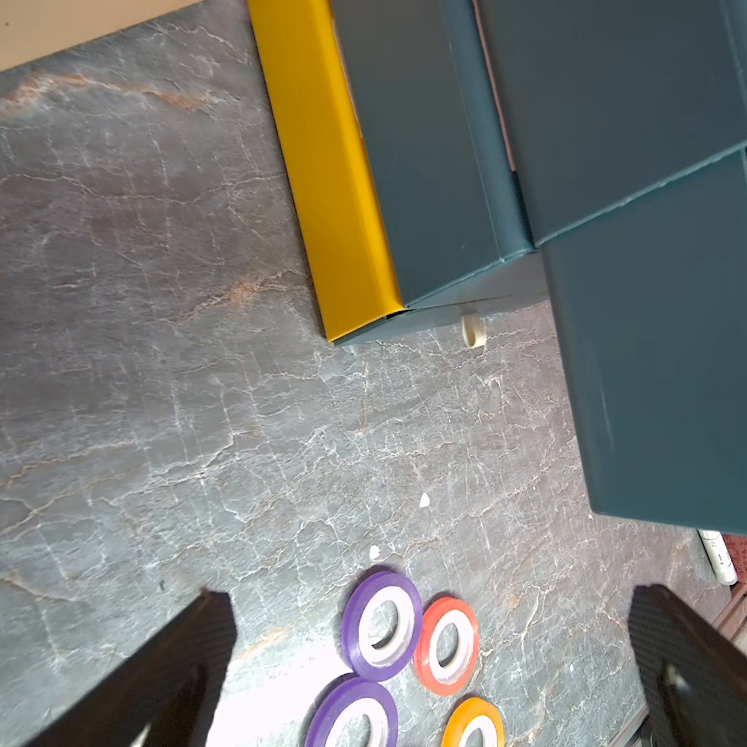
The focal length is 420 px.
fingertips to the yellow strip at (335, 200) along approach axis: 166 mm
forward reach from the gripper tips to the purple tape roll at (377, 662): 83 mm
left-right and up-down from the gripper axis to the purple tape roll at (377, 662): 32 mm left and 162 mm down
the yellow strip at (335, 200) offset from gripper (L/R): 49 mm left
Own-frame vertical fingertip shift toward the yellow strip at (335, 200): up
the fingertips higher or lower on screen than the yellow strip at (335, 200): lower
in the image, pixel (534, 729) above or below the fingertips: below
